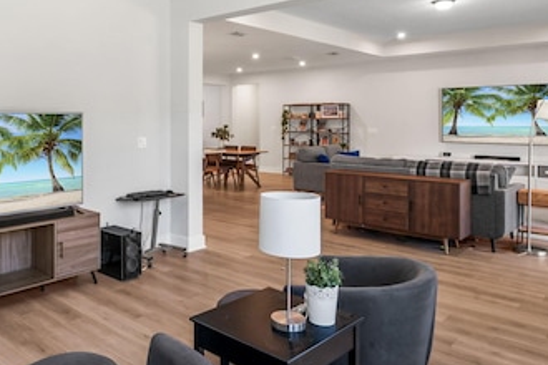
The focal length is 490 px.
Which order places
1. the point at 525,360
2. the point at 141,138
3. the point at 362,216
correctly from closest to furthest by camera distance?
1. the point at 525,360
2. the point at 141,138
3. the point at 362,216

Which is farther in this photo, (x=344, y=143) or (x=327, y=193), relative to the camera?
(x=344, y=143)

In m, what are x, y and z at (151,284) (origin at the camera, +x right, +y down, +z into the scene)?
(-1.06, 0.87, 4.18)

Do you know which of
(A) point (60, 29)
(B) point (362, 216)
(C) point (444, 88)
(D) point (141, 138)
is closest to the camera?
(A) point (60, 29)

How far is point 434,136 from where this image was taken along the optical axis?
10195mm

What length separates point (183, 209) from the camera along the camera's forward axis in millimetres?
5216

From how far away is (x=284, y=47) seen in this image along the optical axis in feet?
27.3

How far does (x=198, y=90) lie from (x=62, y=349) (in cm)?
300

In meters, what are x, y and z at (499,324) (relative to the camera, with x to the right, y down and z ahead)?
(1.47, 0.93, 3.88)

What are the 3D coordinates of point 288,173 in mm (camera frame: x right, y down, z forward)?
(258, -264, 12205)

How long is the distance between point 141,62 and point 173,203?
5.16 feet

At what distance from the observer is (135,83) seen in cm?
480

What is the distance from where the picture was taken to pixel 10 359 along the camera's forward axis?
9.09 ft

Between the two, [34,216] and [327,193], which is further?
[327,193]

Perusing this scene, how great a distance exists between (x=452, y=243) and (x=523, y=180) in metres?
3.95

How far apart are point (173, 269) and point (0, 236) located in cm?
160

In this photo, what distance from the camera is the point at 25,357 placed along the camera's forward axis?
2806mm

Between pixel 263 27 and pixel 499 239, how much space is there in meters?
3.73

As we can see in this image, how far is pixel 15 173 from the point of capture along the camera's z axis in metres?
3.49

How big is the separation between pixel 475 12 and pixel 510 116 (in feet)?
9.65

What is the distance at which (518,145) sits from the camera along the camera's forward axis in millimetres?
9412

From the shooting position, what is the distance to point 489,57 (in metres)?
9.46

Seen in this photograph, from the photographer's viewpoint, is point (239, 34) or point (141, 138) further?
point (239, 34)
